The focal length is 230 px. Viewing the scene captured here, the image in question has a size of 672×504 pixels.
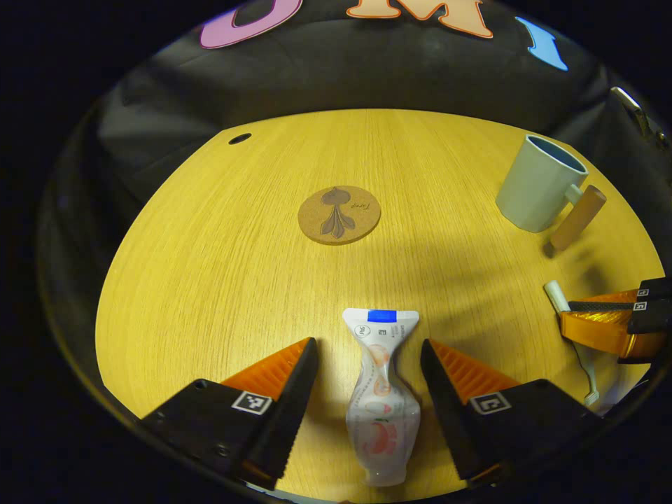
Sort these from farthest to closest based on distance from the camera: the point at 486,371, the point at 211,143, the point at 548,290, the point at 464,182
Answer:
the point at 211,143
the point at 464,182
the point at 548,290
the point at 486,371

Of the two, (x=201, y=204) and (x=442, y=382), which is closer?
(x=442, y=382)

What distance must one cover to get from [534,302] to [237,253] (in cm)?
27.6

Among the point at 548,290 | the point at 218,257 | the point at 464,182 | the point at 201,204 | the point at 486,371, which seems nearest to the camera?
the point at 486,371

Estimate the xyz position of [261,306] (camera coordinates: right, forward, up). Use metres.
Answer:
(-0.061, 0.168, -0.048)

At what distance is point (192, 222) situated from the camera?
24.3 centimetres

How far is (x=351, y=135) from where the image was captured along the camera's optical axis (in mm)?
335

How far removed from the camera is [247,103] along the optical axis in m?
0.413

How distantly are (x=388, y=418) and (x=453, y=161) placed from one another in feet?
1.107

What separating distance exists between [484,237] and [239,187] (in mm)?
298

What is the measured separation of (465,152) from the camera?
27.9 cm

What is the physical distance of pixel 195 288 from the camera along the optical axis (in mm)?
185

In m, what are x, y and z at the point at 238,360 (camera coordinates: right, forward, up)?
(-0.078, 0.142, -0.092)

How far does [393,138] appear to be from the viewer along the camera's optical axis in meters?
0.317

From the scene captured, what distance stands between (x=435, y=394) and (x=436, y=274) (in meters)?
0.106

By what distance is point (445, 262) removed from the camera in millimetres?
170

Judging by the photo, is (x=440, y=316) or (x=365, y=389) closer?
(x=365, y=389)

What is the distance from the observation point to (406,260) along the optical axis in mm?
176

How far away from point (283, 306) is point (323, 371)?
2.46 inches

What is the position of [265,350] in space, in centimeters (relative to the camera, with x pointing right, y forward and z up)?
(-5.5, 14.6, -8.1)

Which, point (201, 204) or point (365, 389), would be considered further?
point (201, 204)

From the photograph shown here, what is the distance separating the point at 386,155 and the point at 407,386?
11.96 inches

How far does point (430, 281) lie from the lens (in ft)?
0.528
